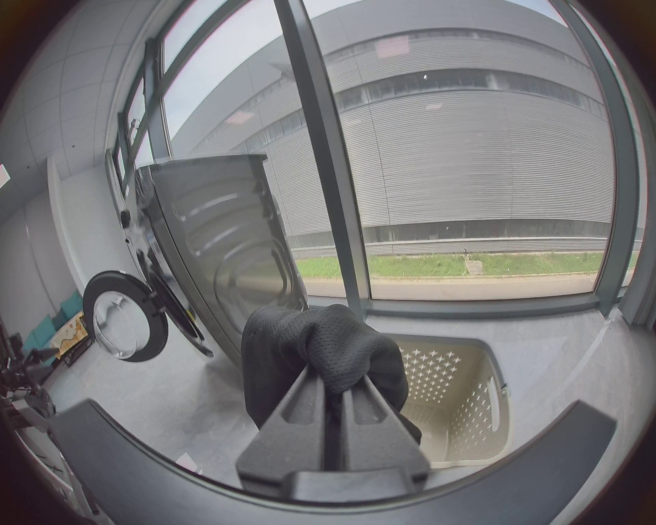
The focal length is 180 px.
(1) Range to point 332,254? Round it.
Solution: 89cm.
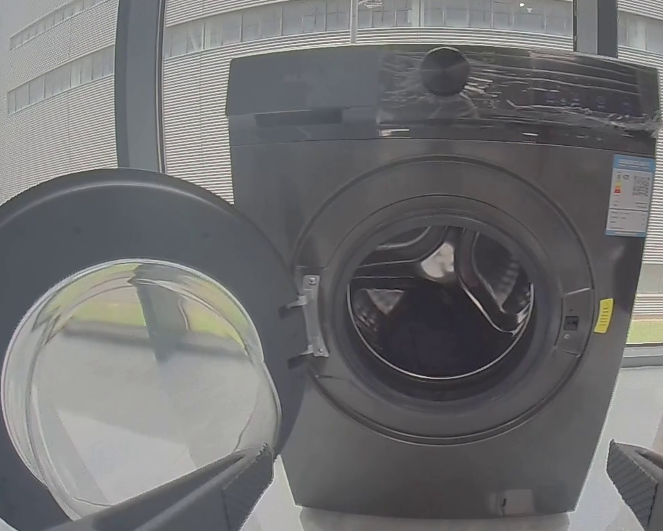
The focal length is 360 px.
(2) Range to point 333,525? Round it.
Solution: 65cm.
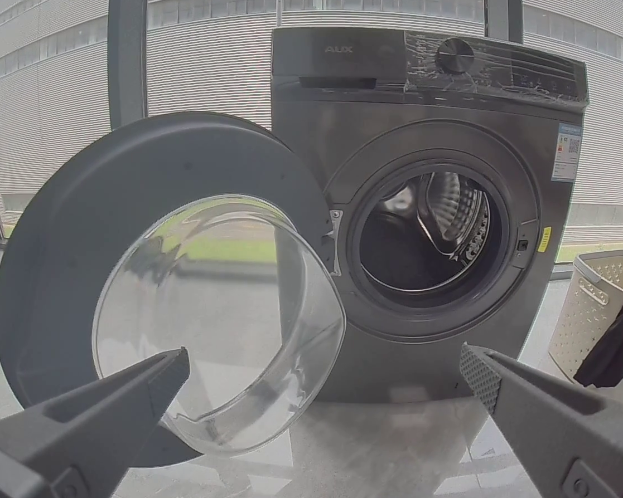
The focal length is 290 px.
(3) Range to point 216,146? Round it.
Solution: 26cm.
